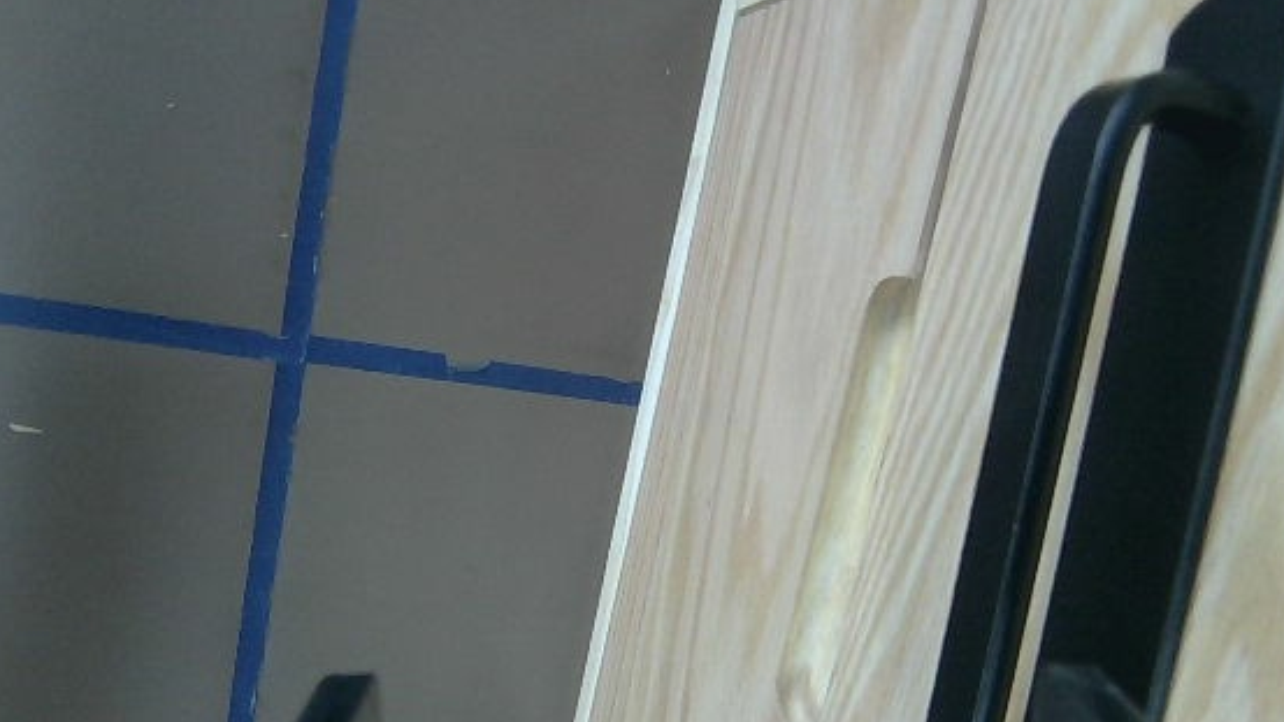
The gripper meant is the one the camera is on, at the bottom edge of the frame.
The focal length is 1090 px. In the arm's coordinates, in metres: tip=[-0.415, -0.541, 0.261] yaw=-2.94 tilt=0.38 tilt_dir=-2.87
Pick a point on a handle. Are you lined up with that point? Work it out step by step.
Handle: at (1220, 107)
Going straight down, the gripper lands at: (412, 433)
Error right in the image ≈ 0.099 m
Error up in the image ≈ 0.088 m
Image right, in the arm's axes = (cos(yaw), sin(yaw)) = (cos(-2.94), sin(-2.94)) = (-0.980, -0.200)
Image up, in the arm's axes = (-sin(yaw), cos(yaw)) = (0.200, -0.980)
Move = error right · image right + error up · image up = 0.099 · (-0.980, -0.200) + 0.088 · (0.200, -0.980) = (-0.079, -0.106) m
Goal = tip + move = (-0.415, -0.541) + (-0.079, -0.106) = (-0.494, -0.647) m
Distance to move = √((-0.079)² + (-0.106)²) = 0.132 m
Lined up (within 0.02 m)? 0.132 ≥ 0.02, so no
